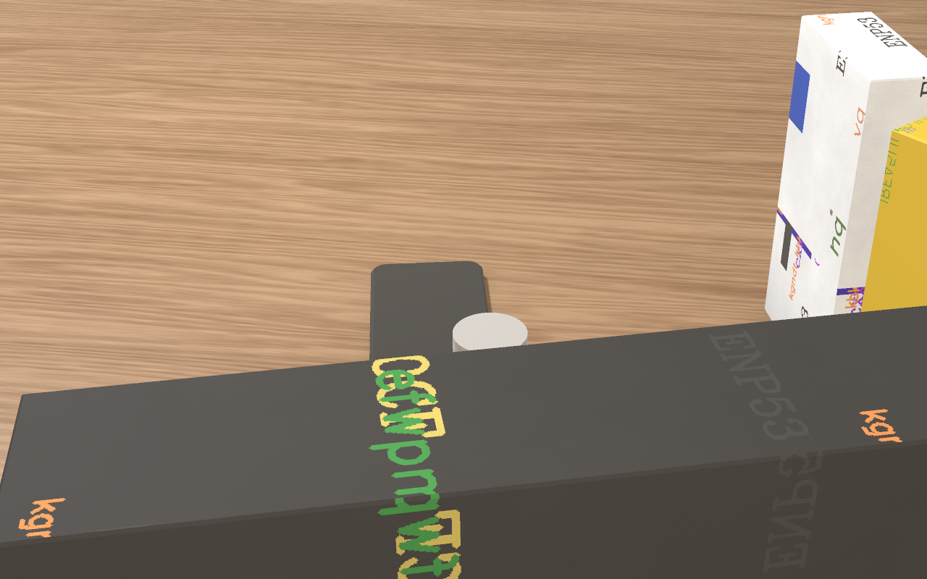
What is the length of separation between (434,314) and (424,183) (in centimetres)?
18.6

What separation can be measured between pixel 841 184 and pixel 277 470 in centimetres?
40.7

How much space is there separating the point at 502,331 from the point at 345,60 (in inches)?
25.39

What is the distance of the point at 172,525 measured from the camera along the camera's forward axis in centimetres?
28.6

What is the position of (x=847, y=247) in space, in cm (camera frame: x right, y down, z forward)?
(18.8, -2.1, 62.8)

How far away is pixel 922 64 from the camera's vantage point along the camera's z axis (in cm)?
59.9

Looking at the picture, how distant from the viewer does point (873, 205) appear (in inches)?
24.30

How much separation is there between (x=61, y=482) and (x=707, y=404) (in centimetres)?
15.7

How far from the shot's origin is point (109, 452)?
1.011 feet

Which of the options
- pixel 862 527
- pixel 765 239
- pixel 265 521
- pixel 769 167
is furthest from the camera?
pixel 769 167

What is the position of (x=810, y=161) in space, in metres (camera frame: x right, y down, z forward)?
(0.179, -0.067, 0.663)

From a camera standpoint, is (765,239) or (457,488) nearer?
(457,488)

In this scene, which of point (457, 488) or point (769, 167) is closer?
point (457, 488)

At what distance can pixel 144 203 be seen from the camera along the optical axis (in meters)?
0.882

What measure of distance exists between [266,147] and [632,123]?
11.01 inches

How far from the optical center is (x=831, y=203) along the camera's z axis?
640 millimetres

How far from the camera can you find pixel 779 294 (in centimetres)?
72.4

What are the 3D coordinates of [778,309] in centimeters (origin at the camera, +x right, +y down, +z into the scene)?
(17.9, 1.1, 72.7)

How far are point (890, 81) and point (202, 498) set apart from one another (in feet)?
1.351

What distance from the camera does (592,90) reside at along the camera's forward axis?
1.042 m

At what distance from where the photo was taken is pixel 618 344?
0.345 meters

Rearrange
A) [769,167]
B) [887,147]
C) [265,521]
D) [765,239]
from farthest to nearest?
[769,167]
[765,239]
[887,147]
[265,521]
